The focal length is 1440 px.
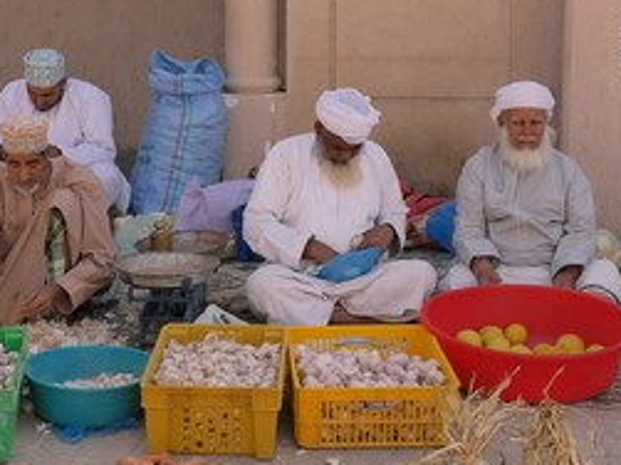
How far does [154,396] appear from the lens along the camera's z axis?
478 cm

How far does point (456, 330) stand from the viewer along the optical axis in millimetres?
5762

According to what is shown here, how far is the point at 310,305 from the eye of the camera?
19.8ft

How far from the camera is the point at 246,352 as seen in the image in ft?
17.2

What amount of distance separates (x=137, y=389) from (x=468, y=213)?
1.90 metres

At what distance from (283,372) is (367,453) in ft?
1.30

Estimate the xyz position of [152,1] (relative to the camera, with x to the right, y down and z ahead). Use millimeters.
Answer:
(-1133, -1654, 10223)

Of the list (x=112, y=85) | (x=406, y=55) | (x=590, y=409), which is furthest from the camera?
(x=112, y=85)

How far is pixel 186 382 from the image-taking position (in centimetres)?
489

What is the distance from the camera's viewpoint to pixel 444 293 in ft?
19.2

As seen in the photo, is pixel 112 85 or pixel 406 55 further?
pixel 112 85

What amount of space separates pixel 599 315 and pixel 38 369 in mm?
2175

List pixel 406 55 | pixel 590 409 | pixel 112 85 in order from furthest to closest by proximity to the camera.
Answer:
pixel 112 85 > pixel 406 55 > pixel 590 409

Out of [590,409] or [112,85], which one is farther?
[112,85]

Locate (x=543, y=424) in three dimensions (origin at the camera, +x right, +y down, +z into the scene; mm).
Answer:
(690, 570, 4385)

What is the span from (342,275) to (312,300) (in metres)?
0.17

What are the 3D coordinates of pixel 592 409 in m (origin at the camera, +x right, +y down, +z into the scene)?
(1.03, 0.64, 5.38)

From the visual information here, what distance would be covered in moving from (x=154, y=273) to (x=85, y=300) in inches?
20.6

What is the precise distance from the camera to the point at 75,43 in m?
10.3

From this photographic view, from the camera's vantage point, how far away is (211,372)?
16.4 ft

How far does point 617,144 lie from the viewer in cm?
747

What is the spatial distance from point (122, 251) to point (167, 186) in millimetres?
820
